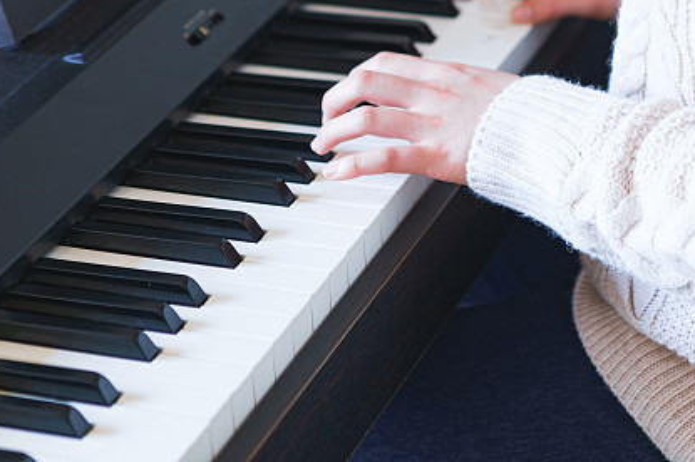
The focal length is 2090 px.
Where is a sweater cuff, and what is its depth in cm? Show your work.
Pixel: (535, 144)
Endpoints: (494, 201), (576, 86)
Size in the image = √((576 − 494)² + (201 − 86)²) = 141 px
Physical size ≈ 7.2 cm
Distance = focal length × physical size ÷ size in the image = 2090 × 7.2 ÷ 141 = 106.7 cm
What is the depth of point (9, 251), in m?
1.04
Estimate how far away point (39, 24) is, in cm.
116.1
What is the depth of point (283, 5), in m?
1.27
